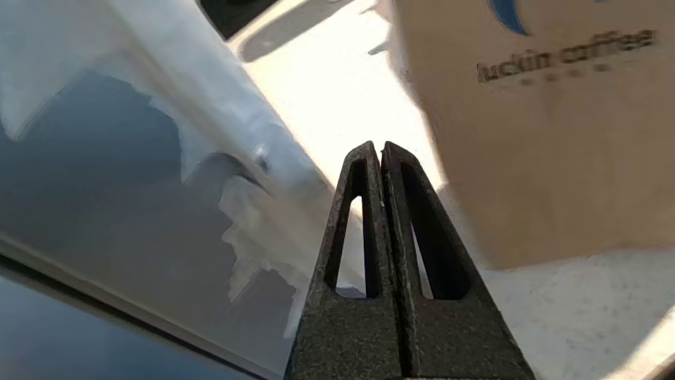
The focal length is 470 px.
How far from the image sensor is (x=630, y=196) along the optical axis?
236mm

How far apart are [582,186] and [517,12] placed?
3.92 inches

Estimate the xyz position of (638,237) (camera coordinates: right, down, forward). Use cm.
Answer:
(16.8, 2.6, 25.7)

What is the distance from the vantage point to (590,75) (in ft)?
0.641

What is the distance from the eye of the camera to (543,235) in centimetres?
26.5

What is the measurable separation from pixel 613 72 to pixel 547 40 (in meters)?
0.032

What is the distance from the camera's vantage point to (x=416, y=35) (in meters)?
0.201

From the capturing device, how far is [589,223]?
0.831 ft

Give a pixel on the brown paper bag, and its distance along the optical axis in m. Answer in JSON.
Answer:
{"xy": [569, 76], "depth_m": 0.197}

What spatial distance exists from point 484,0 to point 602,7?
0.046m

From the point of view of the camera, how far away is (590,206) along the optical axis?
0.244m

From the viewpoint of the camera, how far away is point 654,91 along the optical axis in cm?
19.6

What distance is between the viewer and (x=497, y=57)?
198mm

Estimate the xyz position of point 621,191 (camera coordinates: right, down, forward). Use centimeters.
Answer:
(14.5, 0.0, 23.4)

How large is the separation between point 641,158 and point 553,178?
0.133 feet
